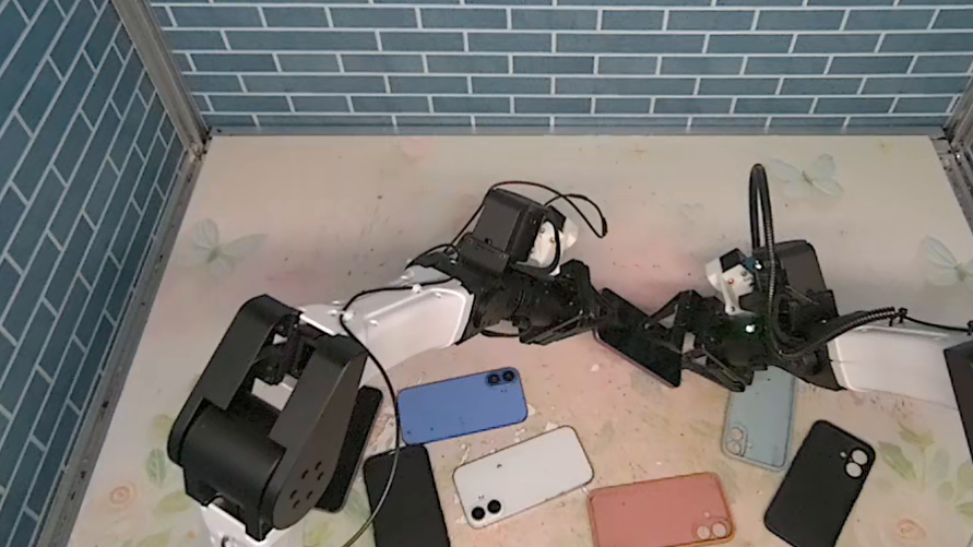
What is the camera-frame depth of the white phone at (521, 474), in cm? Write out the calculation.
Edges: (456, 498), (586, 449)
True size ≈ 15.3 cm
Apparent size = √((586 - 456)² + (498 - 449)²) = 139 px
Focal length ≈ 800 px
Distance from the camera = focal length · true size / apparent size = 800 · 15.3 / 139 = 88.1 cm
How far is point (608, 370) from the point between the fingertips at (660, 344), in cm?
7.2
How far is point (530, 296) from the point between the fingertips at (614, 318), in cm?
14.5
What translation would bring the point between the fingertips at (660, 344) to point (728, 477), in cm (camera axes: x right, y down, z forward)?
6.8, 13.7, -6.6
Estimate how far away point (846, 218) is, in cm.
115.5
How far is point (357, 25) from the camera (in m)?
1.120
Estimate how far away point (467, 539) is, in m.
0.855
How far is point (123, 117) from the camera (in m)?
1.080
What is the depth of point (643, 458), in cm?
91.1
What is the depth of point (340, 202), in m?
1.160
